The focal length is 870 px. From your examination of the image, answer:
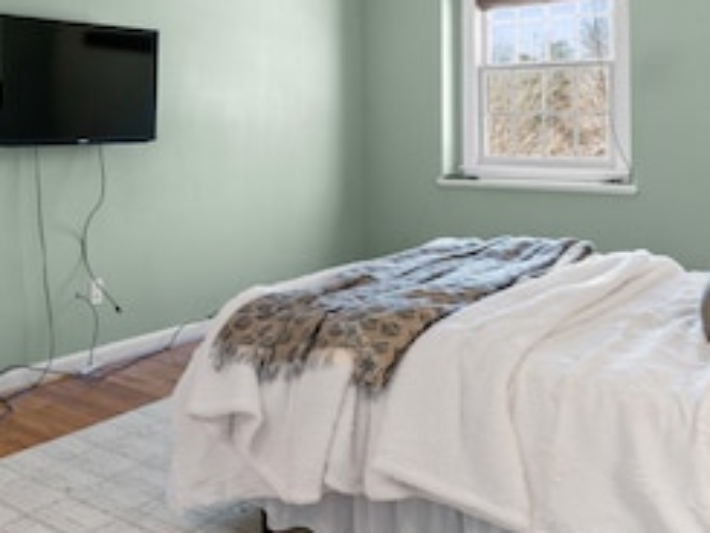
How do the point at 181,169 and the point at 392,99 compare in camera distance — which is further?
the point at 392,99

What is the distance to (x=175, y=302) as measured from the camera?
4.66 m

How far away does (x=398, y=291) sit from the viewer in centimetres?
266

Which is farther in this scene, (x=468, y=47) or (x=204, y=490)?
(x=468, y=47)

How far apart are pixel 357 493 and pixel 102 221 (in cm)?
232

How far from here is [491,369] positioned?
84.6 inches

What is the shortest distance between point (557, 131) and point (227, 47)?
79.3 inches

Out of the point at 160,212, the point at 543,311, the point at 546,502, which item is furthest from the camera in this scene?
the point at 160,212

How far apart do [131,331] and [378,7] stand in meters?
2.77

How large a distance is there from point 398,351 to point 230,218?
9.32ft

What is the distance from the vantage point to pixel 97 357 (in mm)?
4177

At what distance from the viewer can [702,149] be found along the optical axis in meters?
4.81

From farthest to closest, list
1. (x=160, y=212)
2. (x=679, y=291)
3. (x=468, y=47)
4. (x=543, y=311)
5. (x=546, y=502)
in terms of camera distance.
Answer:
(x=468, y=47) > (x=160, y=212) > (x=679, y=291) > (x=543, y=311) > (x=546, y=502)

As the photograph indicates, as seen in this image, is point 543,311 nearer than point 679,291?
Yes

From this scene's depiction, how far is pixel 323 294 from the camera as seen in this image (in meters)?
2.66

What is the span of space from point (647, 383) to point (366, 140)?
4087mm

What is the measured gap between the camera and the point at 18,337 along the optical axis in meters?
3.80

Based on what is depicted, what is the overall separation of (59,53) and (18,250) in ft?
2.94

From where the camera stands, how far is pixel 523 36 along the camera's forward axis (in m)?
5.42

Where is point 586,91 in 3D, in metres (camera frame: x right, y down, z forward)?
(1.30, -1.03, 5.21)

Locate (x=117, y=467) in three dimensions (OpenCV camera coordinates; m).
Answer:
(-0.83, 0.68, 3.06)

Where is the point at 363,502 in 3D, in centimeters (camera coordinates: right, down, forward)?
(0, 60, 245)

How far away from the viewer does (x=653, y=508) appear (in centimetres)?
195
